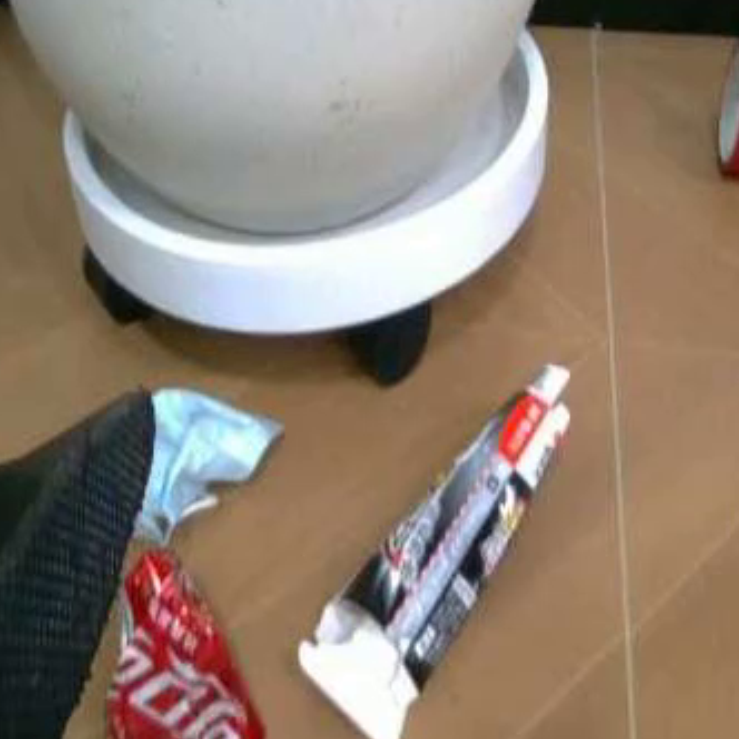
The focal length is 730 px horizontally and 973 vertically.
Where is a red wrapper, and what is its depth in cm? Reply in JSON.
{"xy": [188, 688], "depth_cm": 38.5}
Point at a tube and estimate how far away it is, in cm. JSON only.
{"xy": [448, 550], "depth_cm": 43.4}
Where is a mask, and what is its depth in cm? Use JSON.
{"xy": [199, 459], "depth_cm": 48.4}
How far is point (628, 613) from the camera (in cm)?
44.6
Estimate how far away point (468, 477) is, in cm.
45.1
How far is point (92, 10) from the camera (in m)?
0.40
